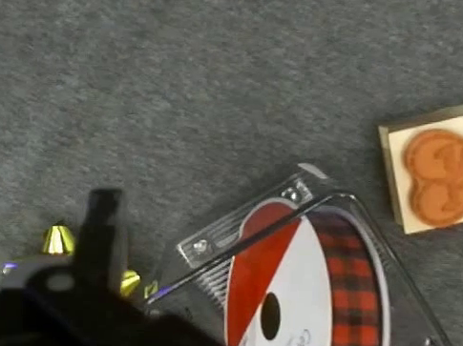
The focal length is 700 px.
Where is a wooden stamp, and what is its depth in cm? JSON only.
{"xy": [442, 149], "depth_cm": 32.0}
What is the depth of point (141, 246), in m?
0.36
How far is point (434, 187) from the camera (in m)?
0.32
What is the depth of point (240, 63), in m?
0.33
